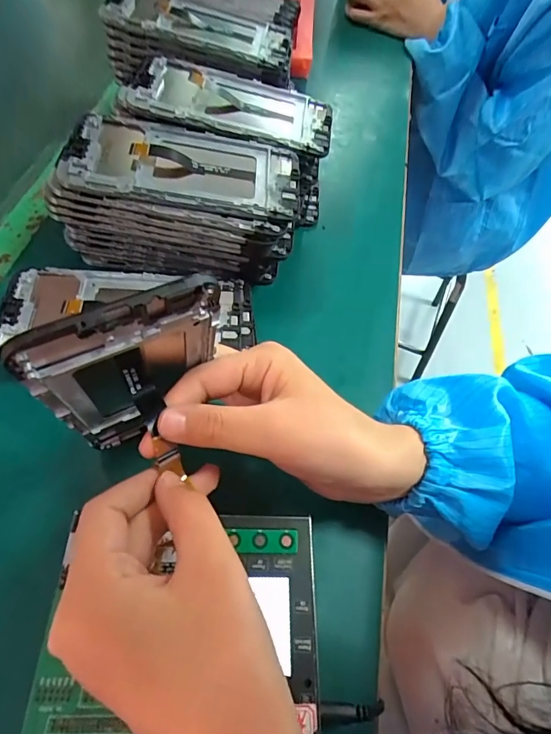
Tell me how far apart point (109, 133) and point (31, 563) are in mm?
283

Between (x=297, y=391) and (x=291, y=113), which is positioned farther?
(x=291, y=113)

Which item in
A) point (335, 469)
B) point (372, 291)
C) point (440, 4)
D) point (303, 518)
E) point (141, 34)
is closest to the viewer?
point (335, 469)

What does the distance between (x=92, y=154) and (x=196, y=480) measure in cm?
22.9

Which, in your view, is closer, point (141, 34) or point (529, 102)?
point (141, 34)

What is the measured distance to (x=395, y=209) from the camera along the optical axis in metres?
0.461

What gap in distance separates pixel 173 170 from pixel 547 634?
396 mm

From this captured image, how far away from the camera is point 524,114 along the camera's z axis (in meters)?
0.544

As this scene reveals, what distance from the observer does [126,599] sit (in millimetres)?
146

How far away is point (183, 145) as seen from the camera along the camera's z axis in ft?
1.018

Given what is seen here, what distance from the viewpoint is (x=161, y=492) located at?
186 millimetres

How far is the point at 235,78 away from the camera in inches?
14.16

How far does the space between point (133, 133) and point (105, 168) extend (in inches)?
1.59

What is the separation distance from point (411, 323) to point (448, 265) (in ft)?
1.897

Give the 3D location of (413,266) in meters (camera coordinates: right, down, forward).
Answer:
(0.281, -0.204, 0.869)

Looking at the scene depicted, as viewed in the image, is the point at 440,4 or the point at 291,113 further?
the point at 440,4

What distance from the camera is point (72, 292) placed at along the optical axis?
0.989 feet

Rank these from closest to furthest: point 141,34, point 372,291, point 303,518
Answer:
point 303,518 < point 141,34 < point 372,291

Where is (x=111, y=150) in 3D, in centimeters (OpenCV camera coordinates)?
(-11.4, -15.0, 29.5)

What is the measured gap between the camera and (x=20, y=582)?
9.12 inches

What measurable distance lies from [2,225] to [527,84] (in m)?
0.625

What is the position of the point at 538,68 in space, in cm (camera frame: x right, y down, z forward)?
(32.5, -36.9, 52.8)

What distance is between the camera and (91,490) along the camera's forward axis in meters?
0.253
